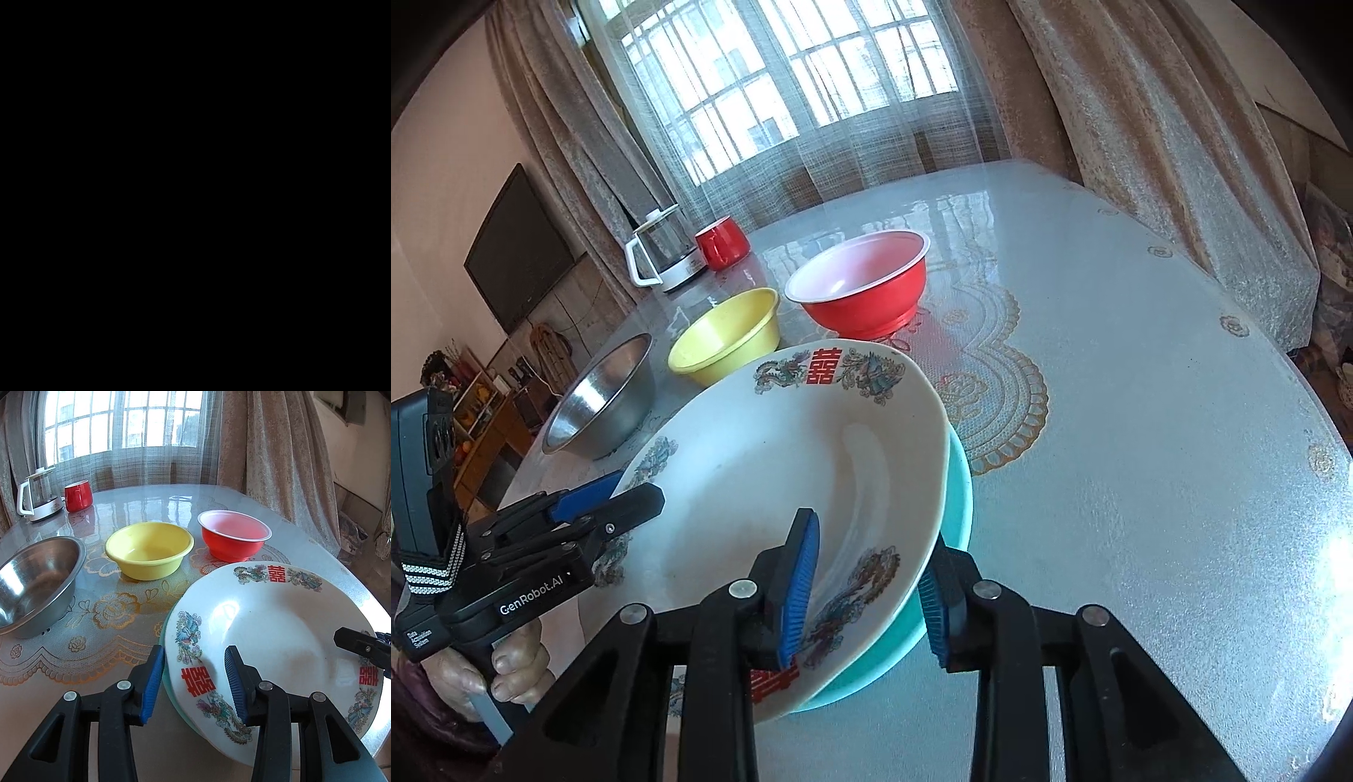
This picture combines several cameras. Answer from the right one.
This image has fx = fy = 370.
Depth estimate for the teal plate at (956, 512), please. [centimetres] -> Depth: 14.4 centimetres.
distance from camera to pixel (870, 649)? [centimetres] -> Estimated at 11.7 centimetres.
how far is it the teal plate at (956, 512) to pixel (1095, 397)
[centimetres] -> 10.2 centimetres or so.
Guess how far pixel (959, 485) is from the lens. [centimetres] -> Approximately 15.0 centimetres.
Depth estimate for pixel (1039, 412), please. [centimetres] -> Somewhere near 17.7 centimetres.
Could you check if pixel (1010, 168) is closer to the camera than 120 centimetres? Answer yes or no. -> Yes
